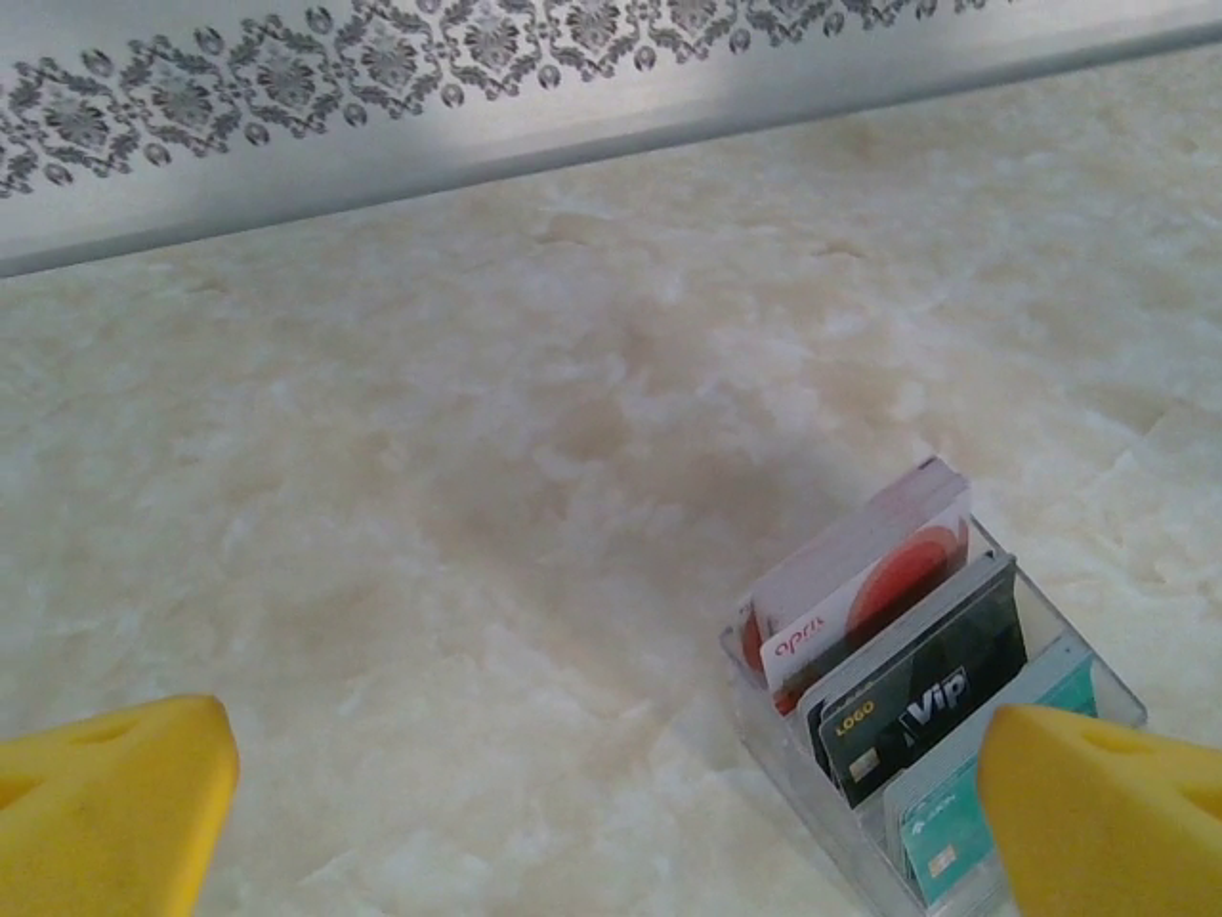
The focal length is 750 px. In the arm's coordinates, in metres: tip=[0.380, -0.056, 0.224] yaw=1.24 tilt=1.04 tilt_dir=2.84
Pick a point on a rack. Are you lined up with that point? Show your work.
Rack: pixel (764, 711)
Where the gripper would land if lowered straight down: (629, 879)
Error right in the picture ~ 0.046 m
Error up in the picture ~ 0.047 m
Picture right, in the arm's axes = (cos(yaw), sin(yaw)) = (cos(1.24), sin(1.24)) = (0.325, 0.946)
Picture up, in the arm's axes = (-sin(yaw), cos(yaw)) = (-0.946, 0.325)
Move = error right * picture right + error up * picture up = 0.046 * (0.325, 0.946) + 0.047 * (-0.946, 0.325) = (-0.030, 0.059) m
Goal = tip + move = (0.380, -0.056) + (-0.030, 0.059) = (0.350, 0.003) m
Distance to move = sqrt((-0.030)**2 + 0.059**2) = 0.066 m
Lined up (within 0.02 m)? 0.066 >= 0.02, so no
